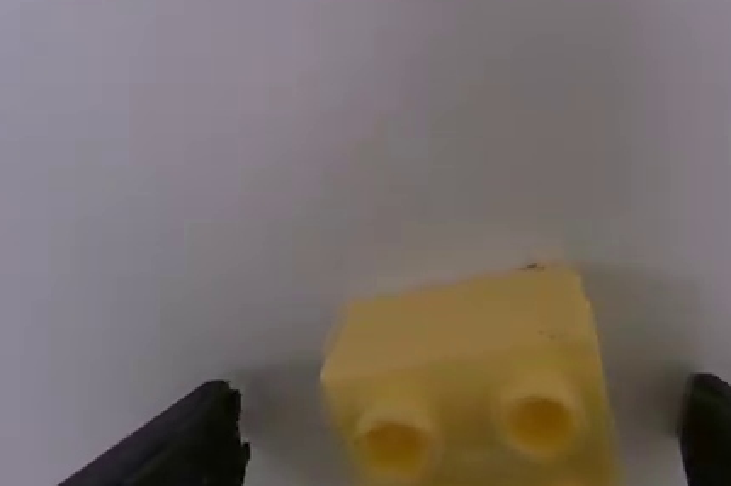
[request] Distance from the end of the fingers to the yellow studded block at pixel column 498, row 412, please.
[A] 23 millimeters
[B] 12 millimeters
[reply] A
